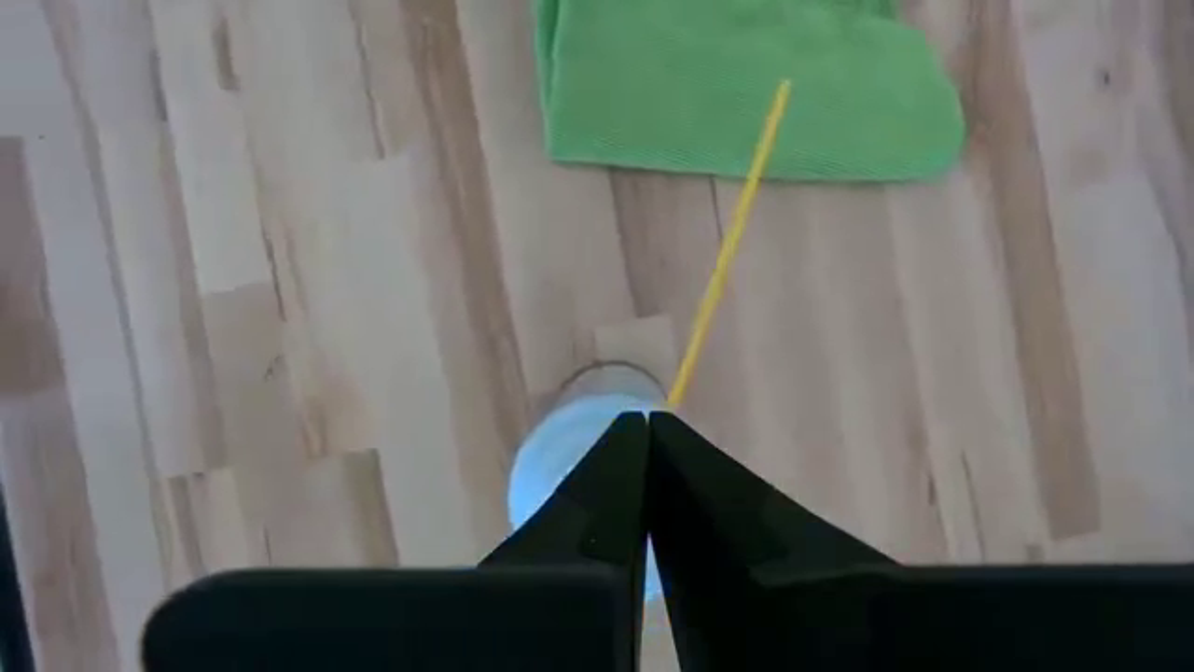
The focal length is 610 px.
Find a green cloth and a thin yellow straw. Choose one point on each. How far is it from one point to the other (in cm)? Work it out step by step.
Green cloth: pixel (661, 68), depth ≈ 32.6 cm
Thin yellow straw: pixel (715, 290), depth ≈ 34.3 cm
Offset across the image ≈ 12.2 cm
Depth offset = 34.3 - 32.6 = 1.7 cm
Distance = √(offset across the image² + depth offset²) = √(12.2² + 1.7²) = 12.3 cm
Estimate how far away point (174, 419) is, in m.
0.355
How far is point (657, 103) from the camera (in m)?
0.326
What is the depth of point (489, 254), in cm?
34.9
